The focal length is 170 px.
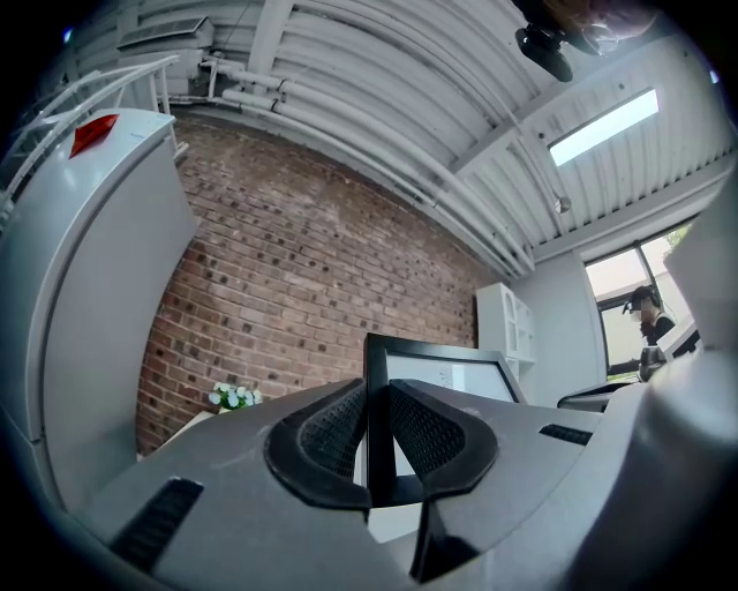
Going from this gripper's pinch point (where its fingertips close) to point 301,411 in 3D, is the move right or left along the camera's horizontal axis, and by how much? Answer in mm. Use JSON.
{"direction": "left", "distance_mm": 39}

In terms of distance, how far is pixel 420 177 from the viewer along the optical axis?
3.910 feet

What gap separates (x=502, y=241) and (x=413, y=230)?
1.17 meters

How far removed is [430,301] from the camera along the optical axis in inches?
49.79

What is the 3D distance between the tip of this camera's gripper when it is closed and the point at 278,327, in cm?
77.5

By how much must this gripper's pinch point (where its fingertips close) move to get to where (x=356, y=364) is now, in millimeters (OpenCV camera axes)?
(-89, 310, 770)

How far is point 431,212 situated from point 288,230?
1.31m

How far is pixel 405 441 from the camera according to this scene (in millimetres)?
85

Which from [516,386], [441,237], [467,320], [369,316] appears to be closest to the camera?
[516,386]

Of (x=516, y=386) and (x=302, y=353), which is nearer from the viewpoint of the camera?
(x=516, y=386)

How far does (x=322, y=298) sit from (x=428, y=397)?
85.0 cm

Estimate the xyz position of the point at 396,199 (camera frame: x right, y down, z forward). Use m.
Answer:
(0.205, -0.830, 1.394)

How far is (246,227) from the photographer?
2.489 ft

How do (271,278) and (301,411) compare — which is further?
(271,278)

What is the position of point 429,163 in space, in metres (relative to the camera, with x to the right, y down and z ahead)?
(0.420, -0.970, 1.075)

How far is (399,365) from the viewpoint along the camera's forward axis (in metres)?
0.13

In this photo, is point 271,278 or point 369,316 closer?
point 271,278

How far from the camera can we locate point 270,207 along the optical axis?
2.780ft

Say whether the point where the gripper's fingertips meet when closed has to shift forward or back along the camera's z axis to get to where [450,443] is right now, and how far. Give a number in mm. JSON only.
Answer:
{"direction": "back", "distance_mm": 54}

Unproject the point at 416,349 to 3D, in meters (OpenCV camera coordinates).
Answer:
(0.036, 0.044, 0.136)

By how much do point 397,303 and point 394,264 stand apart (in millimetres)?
268

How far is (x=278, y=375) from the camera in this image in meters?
0.69

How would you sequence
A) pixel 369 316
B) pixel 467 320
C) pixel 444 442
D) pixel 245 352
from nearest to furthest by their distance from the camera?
pixel 444 442 → pixel 245 352 → pixel 369 316 → pixel 467 320

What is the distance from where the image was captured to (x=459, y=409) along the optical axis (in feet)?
0.22

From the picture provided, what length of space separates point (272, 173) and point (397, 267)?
1.04 meters

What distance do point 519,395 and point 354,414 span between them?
0.16m

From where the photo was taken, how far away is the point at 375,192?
4.231 ft
